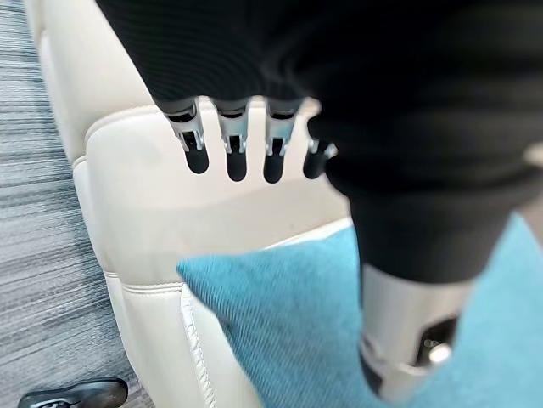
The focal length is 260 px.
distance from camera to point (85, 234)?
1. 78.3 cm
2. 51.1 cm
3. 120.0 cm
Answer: 2. 51.1 cm
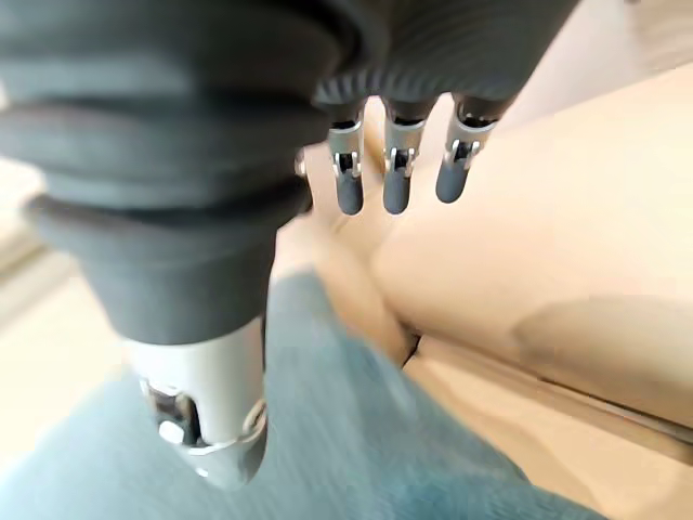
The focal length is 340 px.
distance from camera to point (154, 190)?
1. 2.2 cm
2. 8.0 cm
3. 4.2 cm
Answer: 3. 4.2 cm
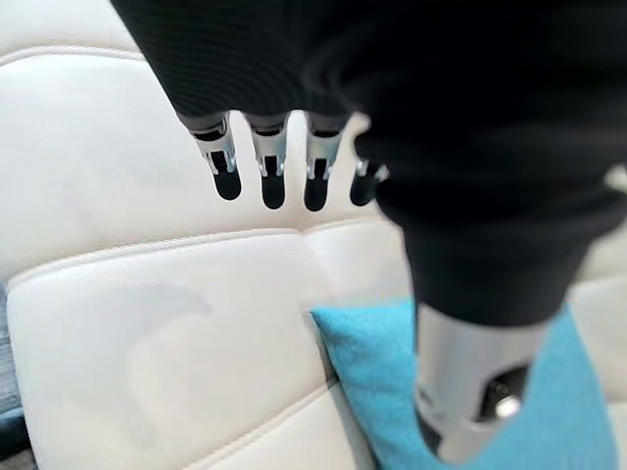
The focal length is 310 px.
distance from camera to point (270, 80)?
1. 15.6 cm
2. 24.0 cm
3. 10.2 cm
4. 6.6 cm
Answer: 4. 6.6 cm
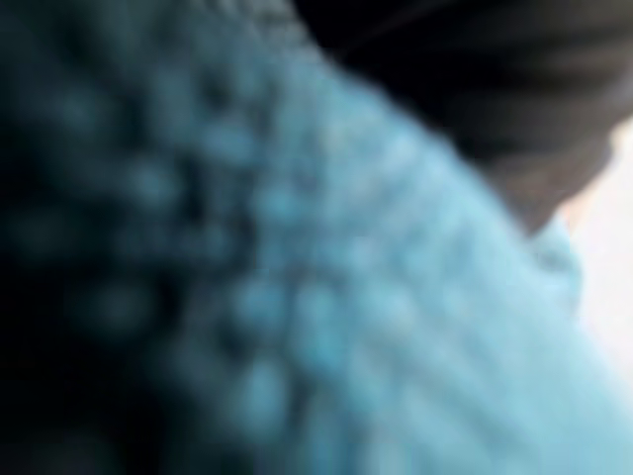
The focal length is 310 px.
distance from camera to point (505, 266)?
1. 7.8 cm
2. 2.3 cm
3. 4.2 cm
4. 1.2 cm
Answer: 1. 7.8 cm
